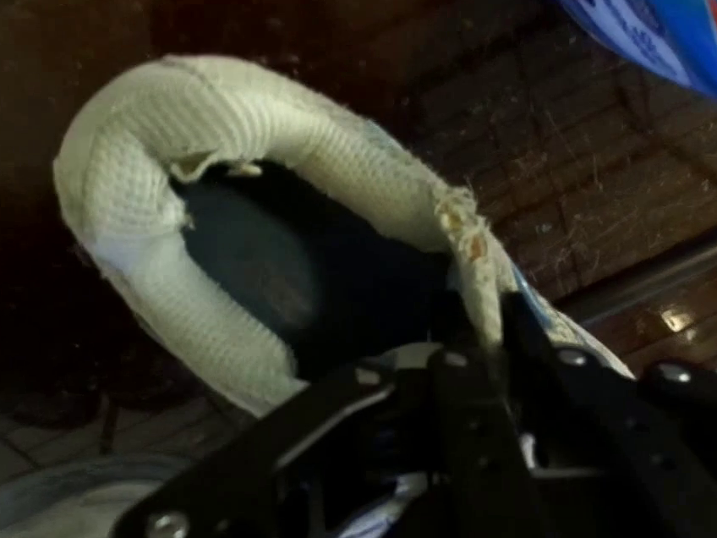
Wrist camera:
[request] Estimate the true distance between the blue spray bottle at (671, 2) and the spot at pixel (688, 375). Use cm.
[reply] Approx. 15.3 cm.
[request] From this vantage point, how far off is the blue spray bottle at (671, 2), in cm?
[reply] Approx. 21.1 cm.
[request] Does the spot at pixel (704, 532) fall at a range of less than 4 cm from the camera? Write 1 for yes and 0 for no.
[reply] 0
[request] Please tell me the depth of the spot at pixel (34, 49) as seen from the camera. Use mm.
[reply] Approx. 296 mm.
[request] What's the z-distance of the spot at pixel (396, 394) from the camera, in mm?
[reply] Approx. 121 mm.
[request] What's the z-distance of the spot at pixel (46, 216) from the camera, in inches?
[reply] Approx. 13.6 in.
